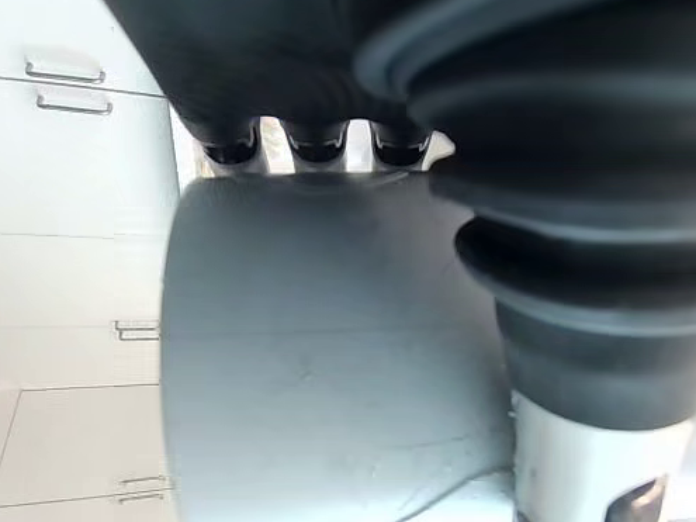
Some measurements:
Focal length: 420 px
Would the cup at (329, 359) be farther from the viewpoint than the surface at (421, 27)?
Yes.
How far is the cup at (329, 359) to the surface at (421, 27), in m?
0.054m.
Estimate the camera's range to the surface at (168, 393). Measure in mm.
83mm.
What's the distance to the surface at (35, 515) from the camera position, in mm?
1302mm.
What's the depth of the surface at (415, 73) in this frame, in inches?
2.4in.
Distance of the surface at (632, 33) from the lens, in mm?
44mm.
